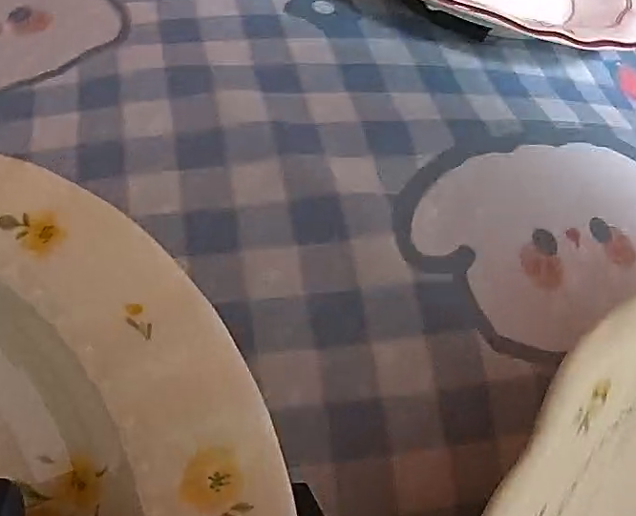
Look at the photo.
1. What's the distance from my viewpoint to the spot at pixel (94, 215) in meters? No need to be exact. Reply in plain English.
Around 0.11 meters.
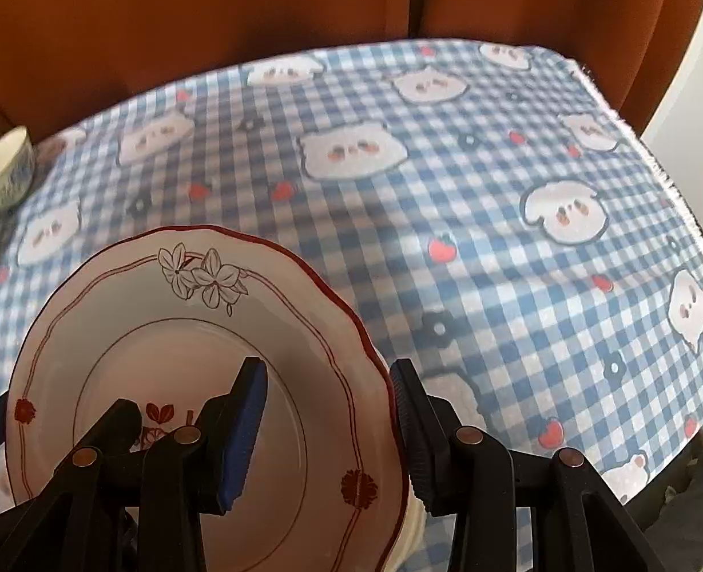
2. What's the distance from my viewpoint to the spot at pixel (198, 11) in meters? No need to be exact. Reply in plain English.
Around 0.30 meters.
